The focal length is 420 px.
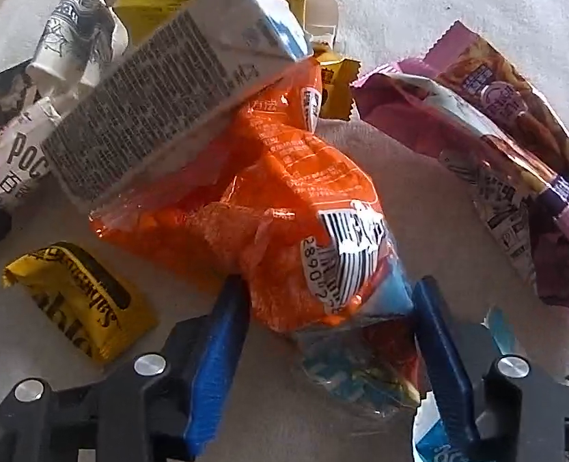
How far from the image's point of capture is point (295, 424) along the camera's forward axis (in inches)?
6.18

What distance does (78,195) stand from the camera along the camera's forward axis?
155mm

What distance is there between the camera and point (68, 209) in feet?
0.679

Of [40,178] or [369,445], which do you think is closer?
[369,445]

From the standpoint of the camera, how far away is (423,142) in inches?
5.98

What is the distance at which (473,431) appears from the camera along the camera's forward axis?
64mm

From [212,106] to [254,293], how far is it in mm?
61

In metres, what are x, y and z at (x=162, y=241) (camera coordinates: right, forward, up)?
(-0.044, 0.146, -0.004)

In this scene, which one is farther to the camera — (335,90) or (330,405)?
(335,90)

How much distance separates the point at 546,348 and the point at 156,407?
0.512ft

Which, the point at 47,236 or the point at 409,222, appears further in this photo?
the point at 47,236

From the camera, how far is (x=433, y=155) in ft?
0.511

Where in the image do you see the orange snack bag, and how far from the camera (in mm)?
[274,215], 113 mm

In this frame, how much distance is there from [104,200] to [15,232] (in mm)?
103

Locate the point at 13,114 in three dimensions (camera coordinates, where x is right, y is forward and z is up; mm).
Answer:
(-167, 210, 64)

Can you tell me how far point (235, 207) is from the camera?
0.122 metres

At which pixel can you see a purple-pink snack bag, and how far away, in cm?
(520,167), 12.0 cm

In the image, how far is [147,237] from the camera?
0.147 metres

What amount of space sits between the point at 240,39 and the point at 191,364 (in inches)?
3.68
